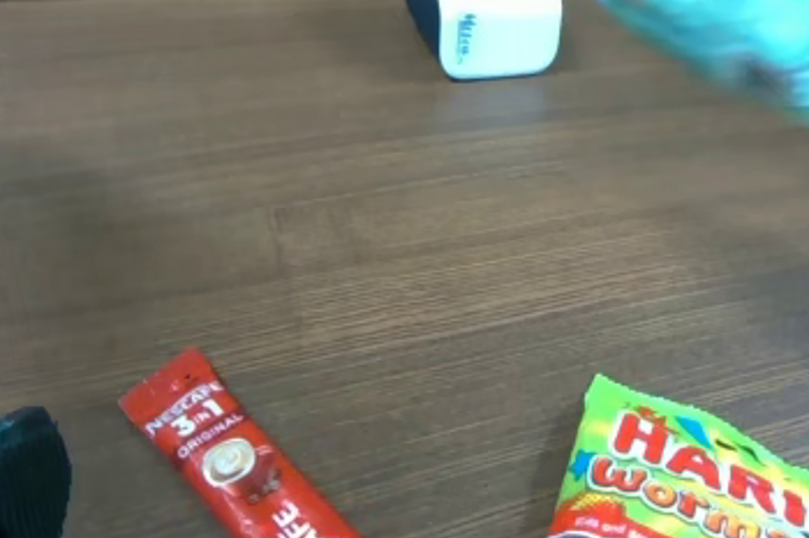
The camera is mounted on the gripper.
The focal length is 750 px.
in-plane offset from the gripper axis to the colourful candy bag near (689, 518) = 7.7 centimeters to the right / 13.0 centimeters down
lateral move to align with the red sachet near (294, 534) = 5.0 centimeters to the left
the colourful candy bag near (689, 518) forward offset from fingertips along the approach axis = 9.7 centimeters
